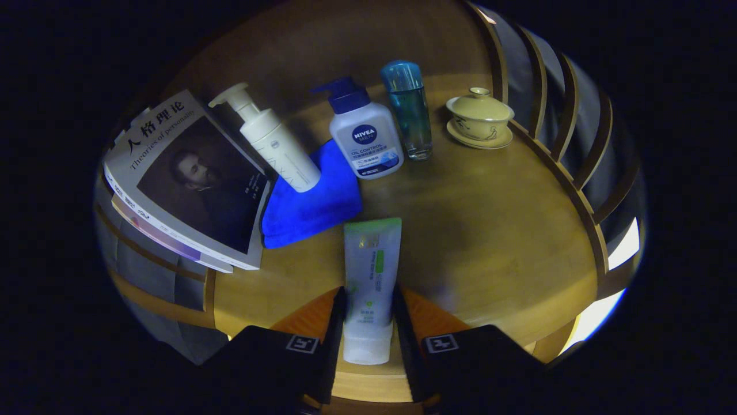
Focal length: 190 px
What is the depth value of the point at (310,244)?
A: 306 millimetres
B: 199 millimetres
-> B
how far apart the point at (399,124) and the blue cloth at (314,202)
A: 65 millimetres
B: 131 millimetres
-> B
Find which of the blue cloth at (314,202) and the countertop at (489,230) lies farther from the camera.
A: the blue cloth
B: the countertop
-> A
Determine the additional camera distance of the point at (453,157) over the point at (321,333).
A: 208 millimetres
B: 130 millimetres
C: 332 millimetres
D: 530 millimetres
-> B
